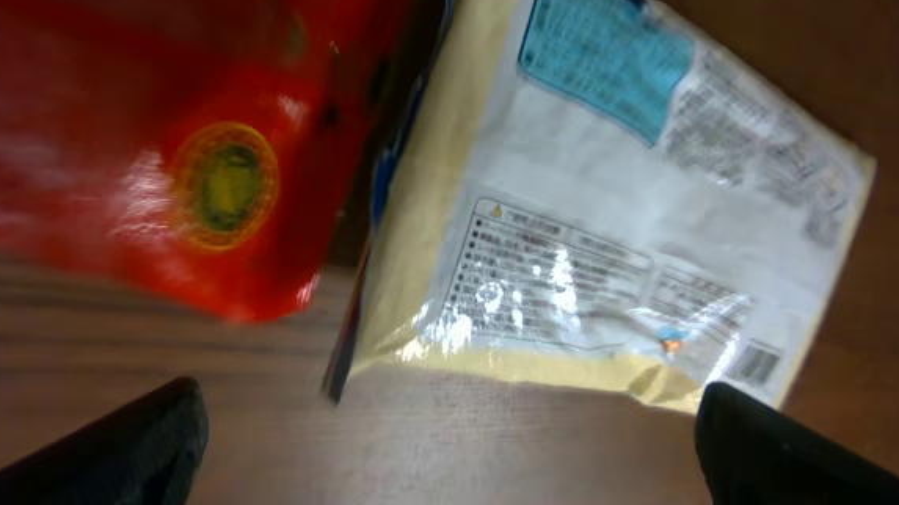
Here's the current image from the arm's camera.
Input: I'm teleoperating. How do I nudge the gripper in its own frame to get to the pale yellow-and-white packet located at (626, 204)?
Output: right by 53 millimetres / up by 12 millimetres / forward by 69 millimetres
Input: Could you tell me how far to the left or right the printed barcode located at (752, 370) is from the fingers?
Output: right by 120 millimetres
Input: Estimate the camera's range to the printed barcode located at (752, 370).
Output: 200 millimetres
